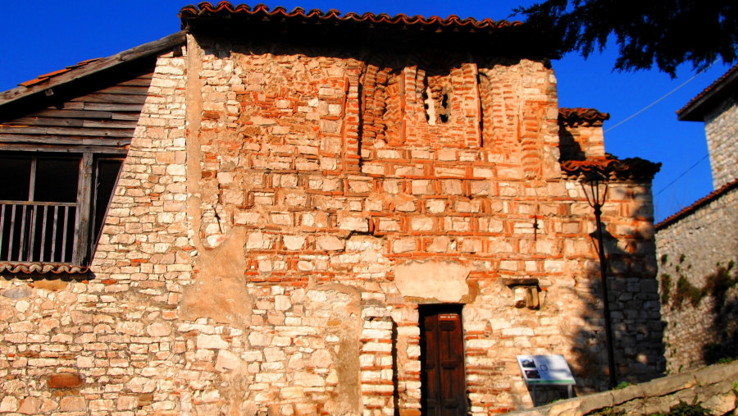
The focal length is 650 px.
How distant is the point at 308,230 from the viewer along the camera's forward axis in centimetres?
805

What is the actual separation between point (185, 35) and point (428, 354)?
5159 millimetres

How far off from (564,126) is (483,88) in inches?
51.7

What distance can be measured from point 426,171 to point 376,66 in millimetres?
1623

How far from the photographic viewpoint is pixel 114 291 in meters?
7.63

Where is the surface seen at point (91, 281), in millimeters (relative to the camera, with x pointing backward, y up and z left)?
(-7656, -861, 3274)

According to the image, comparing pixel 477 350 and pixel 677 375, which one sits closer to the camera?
pixel 677 375

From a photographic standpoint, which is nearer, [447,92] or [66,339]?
[66,339]

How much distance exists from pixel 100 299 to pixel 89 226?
0.95 m

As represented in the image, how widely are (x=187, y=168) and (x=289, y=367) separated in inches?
109

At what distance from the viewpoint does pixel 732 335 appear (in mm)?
13141

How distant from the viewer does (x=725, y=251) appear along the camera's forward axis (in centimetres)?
1414

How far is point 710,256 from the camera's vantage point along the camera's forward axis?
47.9 feet

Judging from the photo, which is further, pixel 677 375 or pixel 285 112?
pixel 285 112

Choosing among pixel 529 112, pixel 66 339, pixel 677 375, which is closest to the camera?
pixel 677 375

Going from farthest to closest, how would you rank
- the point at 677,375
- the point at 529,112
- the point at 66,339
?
the point at 529,112 > the point at 66,339 > the point at 677,375

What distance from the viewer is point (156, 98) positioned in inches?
329

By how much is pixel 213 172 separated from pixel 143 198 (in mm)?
906

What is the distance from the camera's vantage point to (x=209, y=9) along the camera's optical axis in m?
8.12

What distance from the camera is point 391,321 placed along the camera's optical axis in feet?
25.6

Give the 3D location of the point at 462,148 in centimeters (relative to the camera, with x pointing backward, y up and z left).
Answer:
(-869, 79, -125)

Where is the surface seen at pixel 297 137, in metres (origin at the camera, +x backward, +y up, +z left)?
(-8.38, 0.91, 0.93)

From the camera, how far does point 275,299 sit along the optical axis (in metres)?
7.79
